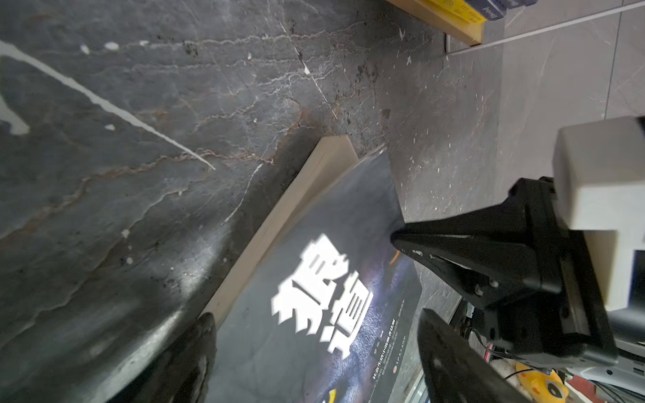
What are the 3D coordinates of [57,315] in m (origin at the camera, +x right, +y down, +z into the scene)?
(-0.083, 0.033, 0.075)

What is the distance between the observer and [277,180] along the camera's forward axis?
130 millimetres

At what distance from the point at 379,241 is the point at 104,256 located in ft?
0.494

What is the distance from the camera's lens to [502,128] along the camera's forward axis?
0.632 m

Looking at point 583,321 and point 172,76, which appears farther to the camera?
point 583,321

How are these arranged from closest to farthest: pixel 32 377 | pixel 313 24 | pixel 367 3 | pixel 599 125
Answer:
pixel 32 377 < pixel 599 125 < pixel 313 24 < pixel 367 3

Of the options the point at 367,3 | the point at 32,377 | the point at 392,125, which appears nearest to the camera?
the point at 32,377

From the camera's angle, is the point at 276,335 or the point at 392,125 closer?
the point at 276,335

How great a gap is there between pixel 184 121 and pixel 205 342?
77mm

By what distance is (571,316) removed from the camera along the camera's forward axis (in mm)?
125

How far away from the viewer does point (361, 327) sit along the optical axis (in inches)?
7.14

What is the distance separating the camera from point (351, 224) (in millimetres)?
148

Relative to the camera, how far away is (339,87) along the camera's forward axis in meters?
0.156

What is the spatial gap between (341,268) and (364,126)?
0.323 feet

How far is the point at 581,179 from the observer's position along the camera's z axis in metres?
0.104

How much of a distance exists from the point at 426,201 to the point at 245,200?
236mm

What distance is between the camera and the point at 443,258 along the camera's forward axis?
16.3cm

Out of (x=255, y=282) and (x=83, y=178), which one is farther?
(x=255, y=282)

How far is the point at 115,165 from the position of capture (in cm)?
8.0

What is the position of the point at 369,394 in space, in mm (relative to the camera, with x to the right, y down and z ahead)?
(40, 153, 211)

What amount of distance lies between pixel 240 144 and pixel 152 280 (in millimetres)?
63

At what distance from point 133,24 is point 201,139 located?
0.040 meters

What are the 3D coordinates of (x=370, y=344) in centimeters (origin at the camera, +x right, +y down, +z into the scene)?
(3.8, 10.6, 19.8)
